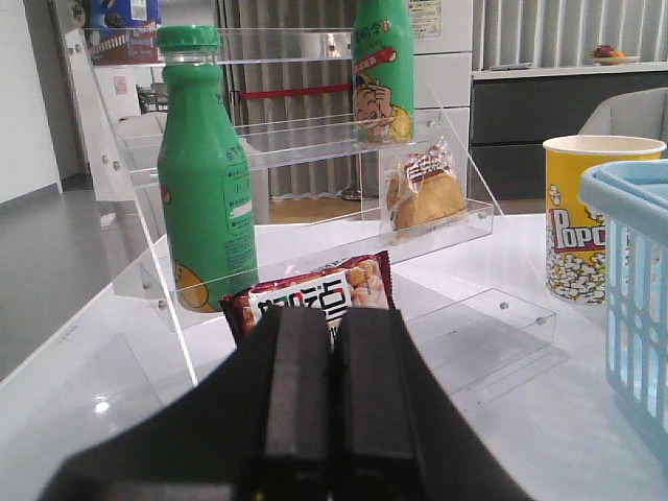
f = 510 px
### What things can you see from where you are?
Green bottles, a clear rack, a maroon packet, a wrapped bread-like item, a yellow and white popcorn cup, a light blue basket and a blue can.

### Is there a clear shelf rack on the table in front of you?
Yes, a clear tiered rack is standing on the white table.

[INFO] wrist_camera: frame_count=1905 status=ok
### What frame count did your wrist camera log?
1905 frames

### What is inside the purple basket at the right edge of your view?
The basket at the right edge is light blue, not purple, and I can't see what's inside it.

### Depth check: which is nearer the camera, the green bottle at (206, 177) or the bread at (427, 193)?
the green bottle

